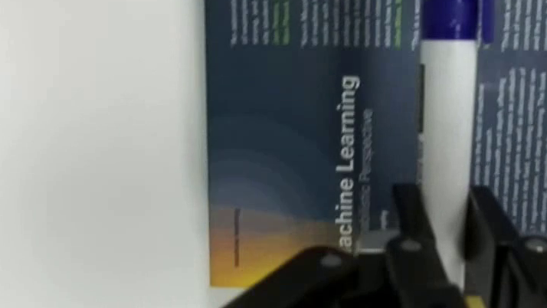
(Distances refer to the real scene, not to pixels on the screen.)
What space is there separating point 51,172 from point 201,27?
0.317 ft

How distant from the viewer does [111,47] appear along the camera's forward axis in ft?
0.83

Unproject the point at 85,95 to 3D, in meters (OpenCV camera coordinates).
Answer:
(-0.082, -0.026, 0.261)

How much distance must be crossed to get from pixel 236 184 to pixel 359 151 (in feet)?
0.18

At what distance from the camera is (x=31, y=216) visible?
27.6cm

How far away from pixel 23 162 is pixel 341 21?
0.16 meters

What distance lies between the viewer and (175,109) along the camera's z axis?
0.25 m

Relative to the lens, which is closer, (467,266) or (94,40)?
(467,266)

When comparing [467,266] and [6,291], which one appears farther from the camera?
[6,291]

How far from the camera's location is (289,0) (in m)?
0.23

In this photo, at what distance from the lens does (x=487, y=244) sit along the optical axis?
0.440 ft

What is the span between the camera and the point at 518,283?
0.372 feet

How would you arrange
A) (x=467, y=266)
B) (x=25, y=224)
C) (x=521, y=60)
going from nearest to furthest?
1. (x=467, y=266)
2. (x=521, y=60)
3. (x=25, y=224)

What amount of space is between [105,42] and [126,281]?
0.11m

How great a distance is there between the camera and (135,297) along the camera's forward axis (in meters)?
0.28

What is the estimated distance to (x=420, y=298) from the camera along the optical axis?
0.10 metres

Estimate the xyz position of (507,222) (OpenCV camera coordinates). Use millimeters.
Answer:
(59, 17, 135)

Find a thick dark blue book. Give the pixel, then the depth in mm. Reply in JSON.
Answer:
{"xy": [302, 109], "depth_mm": 233}
